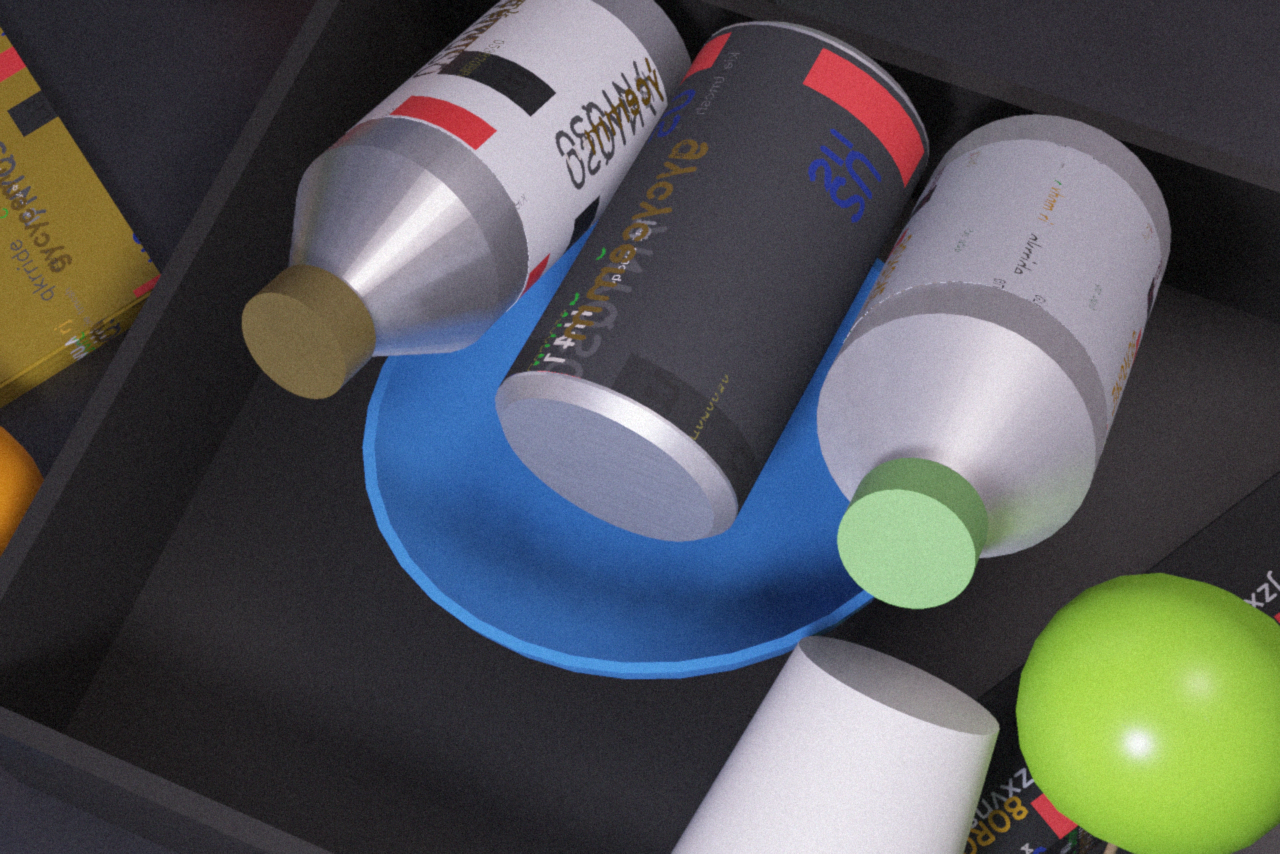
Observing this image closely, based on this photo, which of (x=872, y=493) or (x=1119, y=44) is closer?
(x=872, y=493)

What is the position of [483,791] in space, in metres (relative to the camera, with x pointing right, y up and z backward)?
(-0.042, -0.097, -0.734)

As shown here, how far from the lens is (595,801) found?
2.393 feet

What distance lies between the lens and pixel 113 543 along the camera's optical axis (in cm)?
74.3

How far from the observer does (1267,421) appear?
74.9 cm

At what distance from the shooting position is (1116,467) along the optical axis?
0.749 m

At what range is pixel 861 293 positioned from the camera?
733 mm

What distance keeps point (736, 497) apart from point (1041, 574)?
119 millimetres

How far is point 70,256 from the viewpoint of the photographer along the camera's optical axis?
80.7 centimetres

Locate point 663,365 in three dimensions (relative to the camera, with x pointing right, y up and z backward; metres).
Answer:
(0.006, 0.014, -0.646)

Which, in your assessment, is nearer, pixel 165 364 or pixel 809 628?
pixel 809 628

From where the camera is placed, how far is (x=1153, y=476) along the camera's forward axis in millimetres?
747

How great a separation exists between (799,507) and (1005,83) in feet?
0.404

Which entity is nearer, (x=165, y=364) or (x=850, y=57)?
(x=850, y=57)

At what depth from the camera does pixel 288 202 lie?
77.0 centimetres

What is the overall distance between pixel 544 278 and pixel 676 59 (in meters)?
0.070

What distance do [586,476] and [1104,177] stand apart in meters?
0.146
